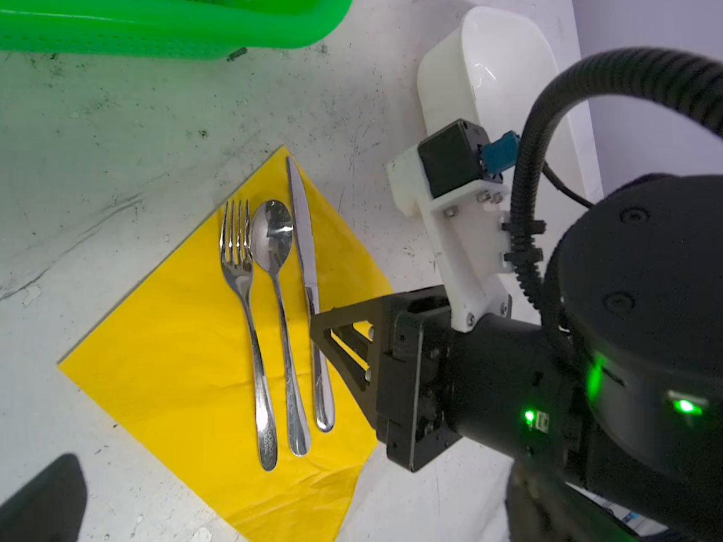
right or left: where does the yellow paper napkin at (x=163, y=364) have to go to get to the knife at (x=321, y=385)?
right
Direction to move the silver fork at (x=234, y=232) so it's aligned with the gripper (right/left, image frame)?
right
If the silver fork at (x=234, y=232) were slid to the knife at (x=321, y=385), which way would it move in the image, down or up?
down
